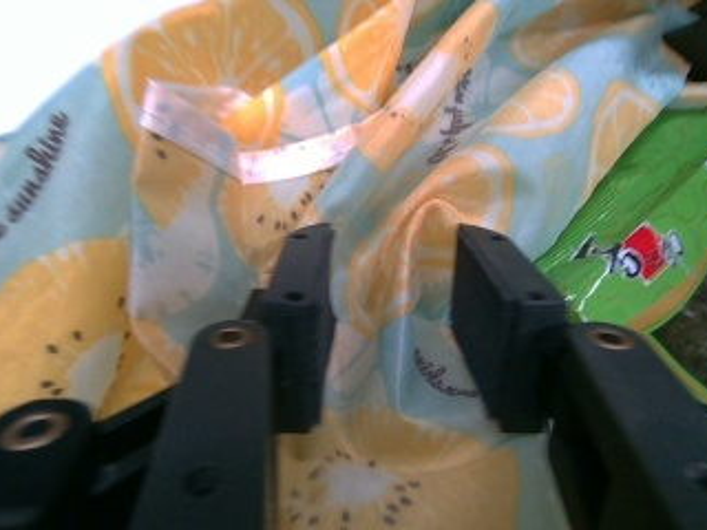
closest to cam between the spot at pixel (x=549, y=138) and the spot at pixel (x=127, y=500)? The spot at pixel (x=127, y=500).
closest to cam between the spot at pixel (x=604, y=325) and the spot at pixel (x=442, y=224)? The spot at pixel (x=604, y=325).
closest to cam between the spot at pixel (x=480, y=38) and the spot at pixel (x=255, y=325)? The spot at pixel (x=255, y=325).
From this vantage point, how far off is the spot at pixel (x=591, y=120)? 11.5 centimeters.
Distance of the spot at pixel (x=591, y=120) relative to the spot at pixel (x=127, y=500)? 12.1 centimeters.
